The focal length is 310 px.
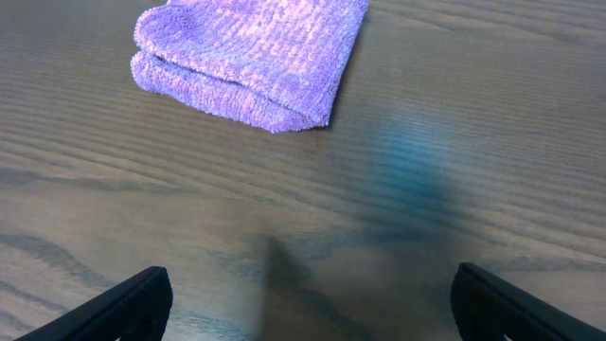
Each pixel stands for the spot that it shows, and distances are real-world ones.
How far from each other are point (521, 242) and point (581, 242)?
0.108 ft

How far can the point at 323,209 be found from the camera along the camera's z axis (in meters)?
0.189

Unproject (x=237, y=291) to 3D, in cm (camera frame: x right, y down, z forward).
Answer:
(-3.8, 6.6, 17.0)

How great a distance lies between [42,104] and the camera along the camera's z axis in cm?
24.1

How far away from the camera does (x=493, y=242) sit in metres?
0.175

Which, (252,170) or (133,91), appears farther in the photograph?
(133,91)

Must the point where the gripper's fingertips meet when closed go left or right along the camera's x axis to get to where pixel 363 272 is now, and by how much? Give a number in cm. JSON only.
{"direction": "right", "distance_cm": 3.3}

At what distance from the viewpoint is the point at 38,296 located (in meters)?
0.173

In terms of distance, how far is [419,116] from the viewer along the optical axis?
0.218 metres

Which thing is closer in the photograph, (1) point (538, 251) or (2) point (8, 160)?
(1) point (538, 251)

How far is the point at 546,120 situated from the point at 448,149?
0.075 meters

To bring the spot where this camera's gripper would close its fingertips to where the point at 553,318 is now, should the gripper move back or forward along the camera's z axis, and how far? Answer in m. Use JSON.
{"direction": "back", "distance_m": 0.034}

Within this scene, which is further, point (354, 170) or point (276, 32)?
point (276, 32)

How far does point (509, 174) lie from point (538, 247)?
0.046m

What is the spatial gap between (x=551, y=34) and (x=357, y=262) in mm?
249

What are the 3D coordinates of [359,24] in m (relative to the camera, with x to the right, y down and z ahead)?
(0.043, -0.117, 0.244)

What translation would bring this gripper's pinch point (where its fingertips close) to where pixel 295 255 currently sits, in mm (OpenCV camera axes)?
(-5, 15, 82)

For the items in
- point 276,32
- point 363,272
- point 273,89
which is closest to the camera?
point 363,272

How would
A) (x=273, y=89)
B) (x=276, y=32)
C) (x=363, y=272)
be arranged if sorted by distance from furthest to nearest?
(x=276, y=32)
(x=273, y=89)
(x=363, y=272)

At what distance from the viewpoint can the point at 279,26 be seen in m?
0.228

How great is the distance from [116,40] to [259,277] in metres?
0.248

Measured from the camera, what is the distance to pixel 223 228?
7.35 inches

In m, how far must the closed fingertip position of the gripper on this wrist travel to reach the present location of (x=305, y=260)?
0.082

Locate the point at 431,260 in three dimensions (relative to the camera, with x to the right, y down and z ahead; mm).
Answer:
(70, 50, 172)

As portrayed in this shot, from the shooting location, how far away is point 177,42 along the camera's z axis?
218 mm

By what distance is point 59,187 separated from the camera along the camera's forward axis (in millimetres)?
206

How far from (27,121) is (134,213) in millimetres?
129
